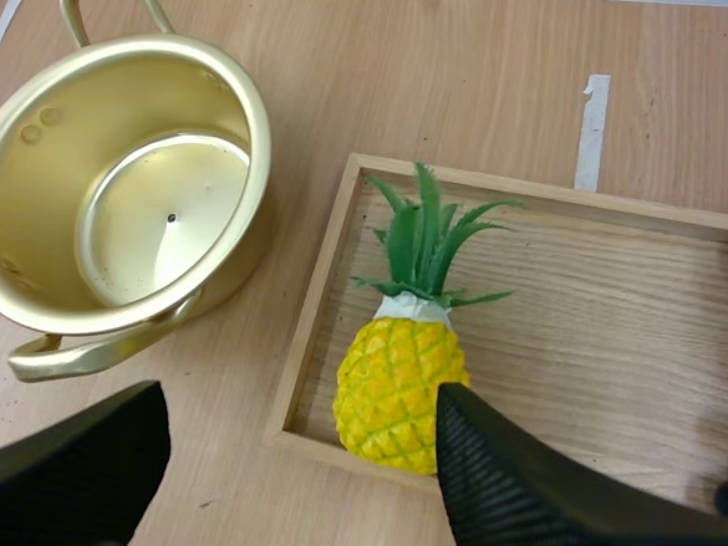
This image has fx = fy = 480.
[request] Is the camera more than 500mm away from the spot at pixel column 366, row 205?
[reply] No
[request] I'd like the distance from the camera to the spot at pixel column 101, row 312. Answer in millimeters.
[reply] 203mm
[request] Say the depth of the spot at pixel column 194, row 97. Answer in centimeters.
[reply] 27.8cm
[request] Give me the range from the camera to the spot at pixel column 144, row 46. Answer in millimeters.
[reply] 248mm
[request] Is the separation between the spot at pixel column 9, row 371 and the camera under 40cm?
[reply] Yes
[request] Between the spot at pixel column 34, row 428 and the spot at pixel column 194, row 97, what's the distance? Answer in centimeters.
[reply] 21.2cm
